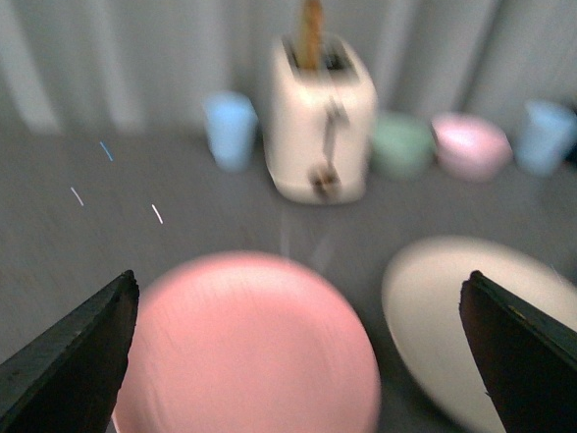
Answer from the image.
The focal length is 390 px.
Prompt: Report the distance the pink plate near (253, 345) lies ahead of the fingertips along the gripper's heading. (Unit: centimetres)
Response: Approximately 18.0 centimetres.

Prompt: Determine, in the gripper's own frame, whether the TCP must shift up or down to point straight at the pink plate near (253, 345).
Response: Down.

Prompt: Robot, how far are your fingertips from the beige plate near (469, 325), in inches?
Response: Approximately 1.7 inches.

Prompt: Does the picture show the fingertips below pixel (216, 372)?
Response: No.

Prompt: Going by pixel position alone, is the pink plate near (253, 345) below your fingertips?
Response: Yes.

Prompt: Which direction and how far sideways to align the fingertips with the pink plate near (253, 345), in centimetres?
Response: Left: 1.7 centimetres.

